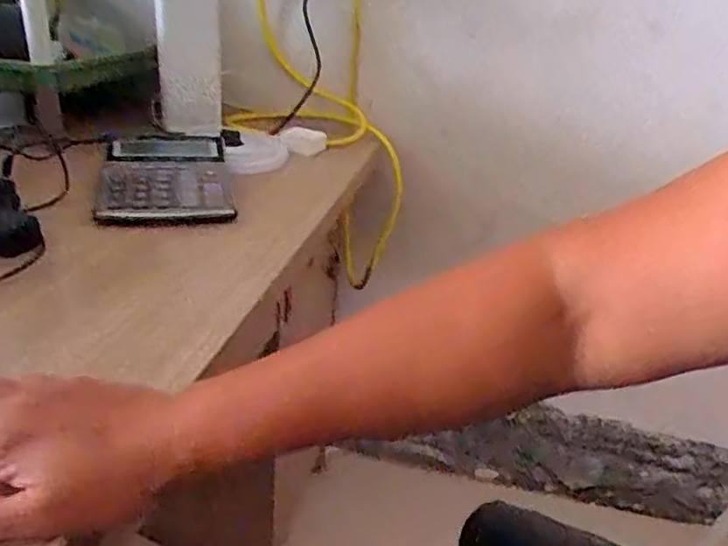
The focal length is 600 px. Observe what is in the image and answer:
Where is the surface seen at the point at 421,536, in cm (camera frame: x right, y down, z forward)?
(11.2, 51.4, 116.8)

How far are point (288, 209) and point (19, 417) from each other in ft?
2.04

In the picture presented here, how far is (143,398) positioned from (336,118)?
77.8 centimetres

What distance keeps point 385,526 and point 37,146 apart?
896 mm

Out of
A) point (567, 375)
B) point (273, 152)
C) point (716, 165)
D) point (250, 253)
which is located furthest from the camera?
point (250, 253)

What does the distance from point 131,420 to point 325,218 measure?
26.37 inches

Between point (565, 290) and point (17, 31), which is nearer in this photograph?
point (565, 290)

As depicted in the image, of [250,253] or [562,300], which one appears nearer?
[562,300]

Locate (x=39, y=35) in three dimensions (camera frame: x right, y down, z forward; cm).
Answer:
(-47.5, -34.8, 87.8)

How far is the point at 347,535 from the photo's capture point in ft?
3.71

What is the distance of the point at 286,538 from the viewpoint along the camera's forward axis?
1.08m

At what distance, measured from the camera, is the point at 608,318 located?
11.64 inches

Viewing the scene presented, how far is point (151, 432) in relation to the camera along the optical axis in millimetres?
307

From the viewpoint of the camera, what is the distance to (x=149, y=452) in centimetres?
29.9

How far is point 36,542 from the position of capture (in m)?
0.28

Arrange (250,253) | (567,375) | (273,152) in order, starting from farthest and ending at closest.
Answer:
1. (250,253)
2. (273,152)
3. (567,375)

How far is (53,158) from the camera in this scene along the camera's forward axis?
2.129ft

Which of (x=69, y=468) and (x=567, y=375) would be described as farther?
(x=567, y=375)

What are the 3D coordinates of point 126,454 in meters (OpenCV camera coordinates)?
(-0.118, 0.090, 0.297)

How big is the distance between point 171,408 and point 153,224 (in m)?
0.34

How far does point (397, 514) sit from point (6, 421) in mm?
974

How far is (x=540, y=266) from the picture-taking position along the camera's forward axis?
312mm

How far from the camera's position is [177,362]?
1.364 ft
